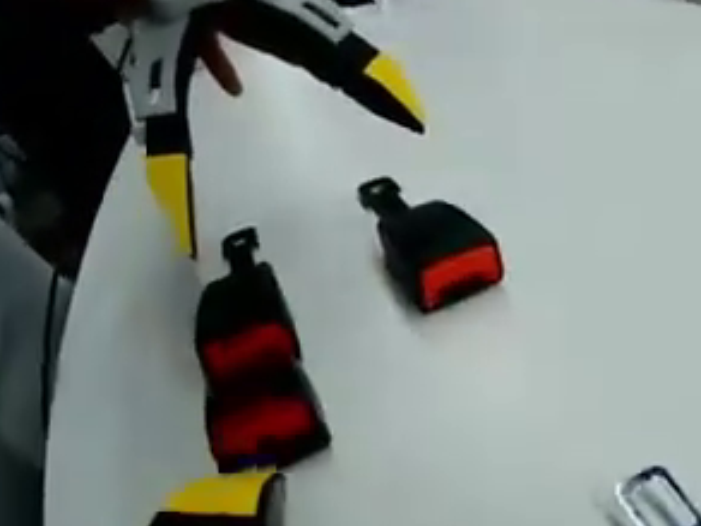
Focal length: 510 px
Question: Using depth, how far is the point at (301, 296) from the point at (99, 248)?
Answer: 25.3 centimetres

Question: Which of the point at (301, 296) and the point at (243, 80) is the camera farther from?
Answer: the point at (243, 80)

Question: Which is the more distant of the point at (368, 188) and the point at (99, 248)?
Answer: the point at (99, 248)

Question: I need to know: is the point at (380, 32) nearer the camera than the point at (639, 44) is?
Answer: no

